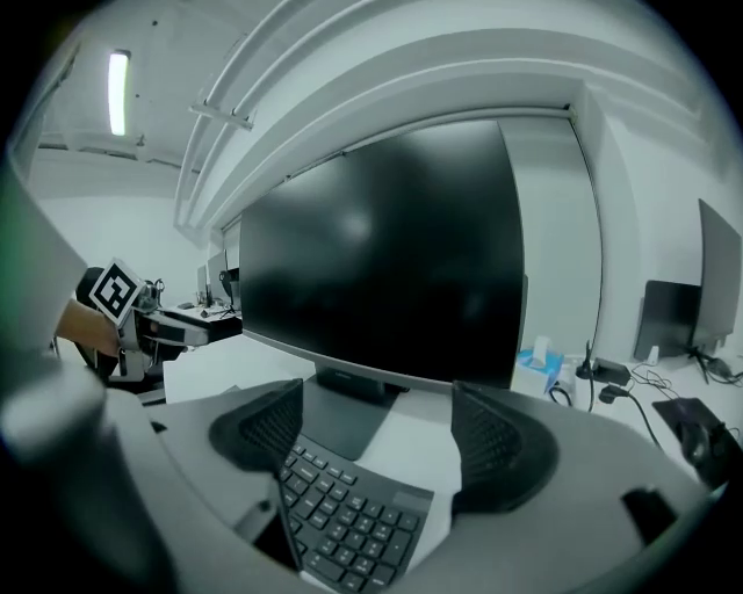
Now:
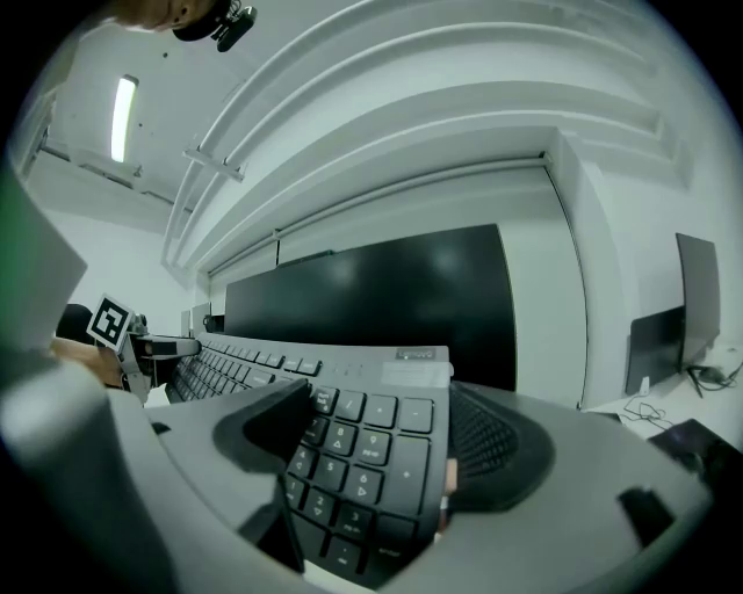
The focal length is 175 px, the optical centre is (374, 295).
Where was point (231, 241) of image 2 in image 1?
[243, 193]
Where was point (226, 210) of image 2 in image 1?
[237, 162]
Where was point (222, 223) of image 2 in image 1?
[232, 175]
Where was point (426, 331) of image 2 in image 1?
[430, 206]
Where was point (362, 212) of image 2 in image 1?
hidden
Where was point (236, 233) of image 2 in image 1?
[247, 184]
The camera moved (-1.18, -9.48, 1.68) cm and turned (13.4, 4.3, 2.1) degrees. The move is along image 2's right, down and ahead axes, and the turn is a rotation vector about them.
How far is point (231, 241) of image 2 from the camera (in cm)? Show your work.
In image 1: (243, 193)
Lens distortion: too large to triangulate
Depth ≈ 133.4 cm
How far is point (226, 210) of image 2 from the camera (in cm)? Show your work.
In image 1: (237, 162)
Lens distortion: too large to triangulate
Depth ≈ 121.4 cm
